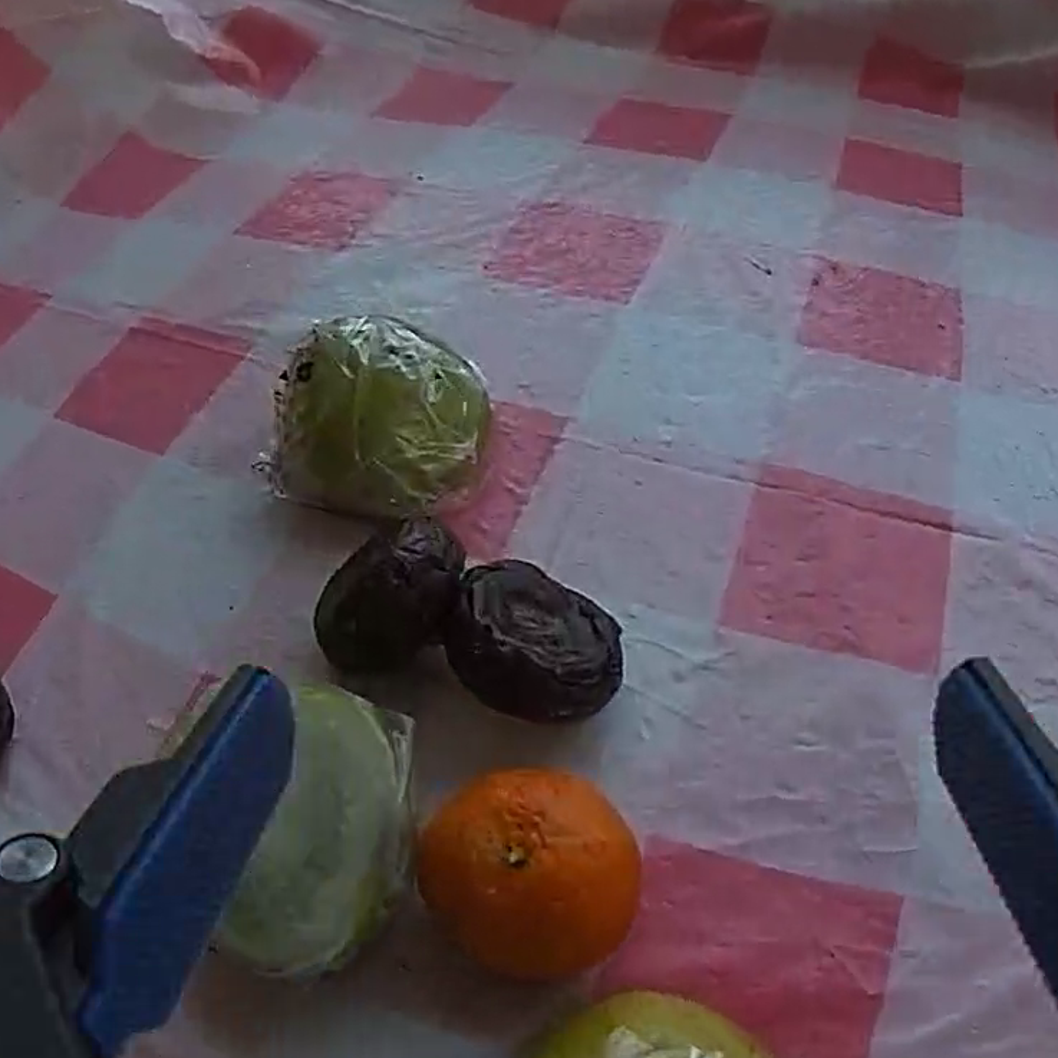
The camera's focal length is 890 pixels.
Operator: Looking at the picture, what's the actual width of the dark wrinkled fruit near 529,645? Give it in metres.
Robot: Looks like 0.038 metres.
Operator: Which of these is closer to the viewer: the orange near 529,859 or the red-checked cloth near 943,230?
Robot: the orange
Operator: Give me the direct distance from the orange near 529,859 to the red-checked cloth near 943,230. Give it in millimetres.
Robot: They're about 297 millimetres apart.
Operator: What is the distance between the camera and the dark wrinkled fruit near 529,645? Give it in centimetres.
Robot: It's 17.9 centimetres away.
